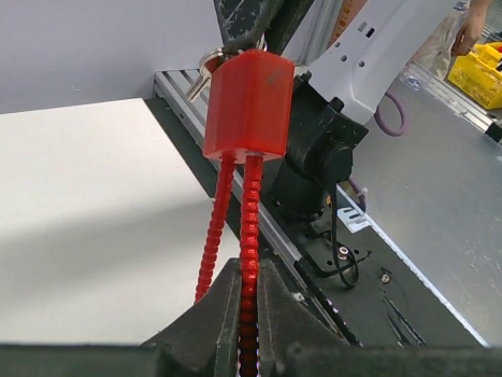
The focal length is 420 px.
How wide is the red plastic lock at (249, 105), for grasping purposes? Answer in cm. ~2.7 cm.
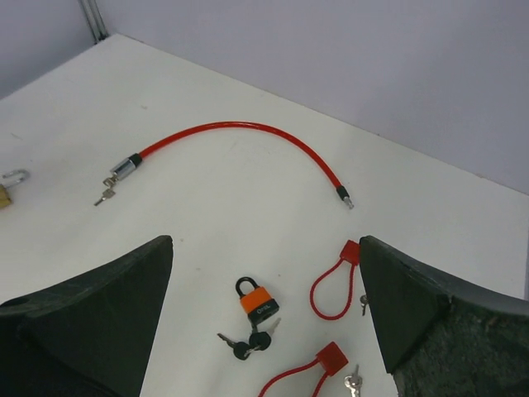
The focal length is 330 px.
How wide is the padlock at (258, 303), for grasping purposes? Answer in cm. ~4.1 cm.
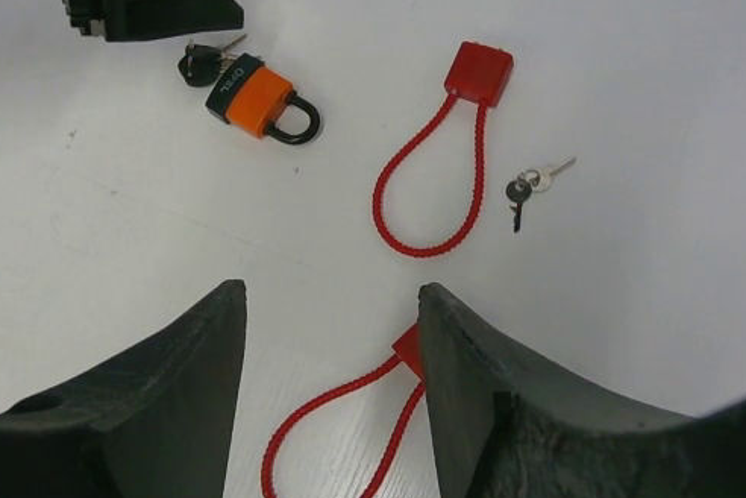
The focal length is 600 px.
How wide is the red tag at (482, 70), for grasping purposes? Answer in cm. ~3.4 cm.
